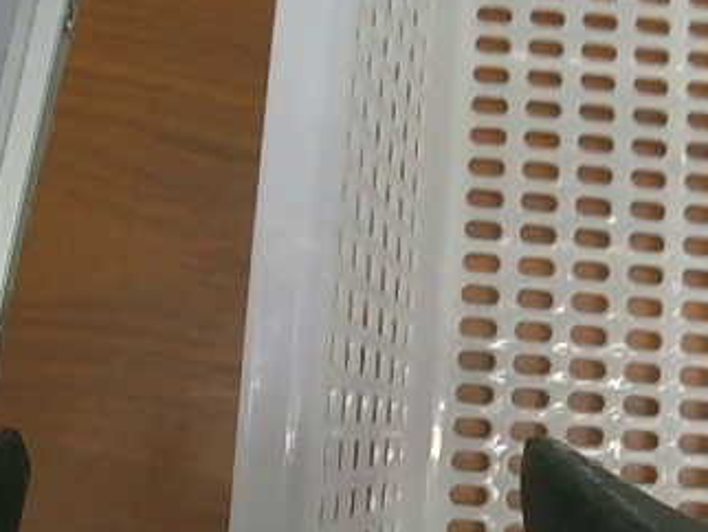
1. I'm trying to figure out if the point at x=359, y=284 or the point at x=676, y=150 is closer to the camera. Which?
the point at x=359, y=284
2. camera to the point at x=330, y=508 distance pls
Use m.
about 0.16 m
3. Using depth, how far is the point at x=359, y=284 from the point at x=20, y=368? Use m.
about 0.12 m
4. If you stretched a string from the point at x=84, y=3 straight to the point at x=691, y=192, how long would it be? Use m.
about 0.19 m
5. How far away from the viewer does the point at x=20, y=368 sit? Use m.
about 0.25 m
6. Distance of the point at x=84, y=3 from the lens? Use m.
about 0.27 m
